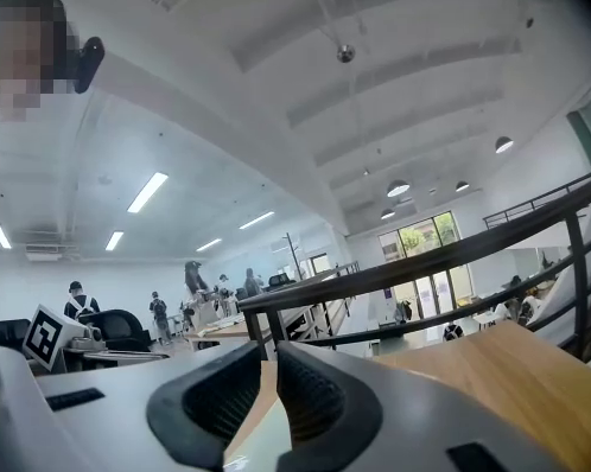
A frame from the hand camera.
Measured from the camera, the point at (275, 243) is 6.49 m away.
Along the camera's viewing axis, the point at (170, 141) is 2.47 m out.
The point at (418, 238) sits 6.95 m from the camera.
In this image, the depth of the point at (277, 242) is roughly 6.48 m.
The point at (188, 144) lies at roughly 2.71 m from the camera.
In camera coordinates, the point at (101, 212) has a depth of 2.99 m.
The point at (277, 242) and the point at (131, 249) sit about 5.29 m from each other.
From the lens, the point at (131, 249) is about 4.66 m away.
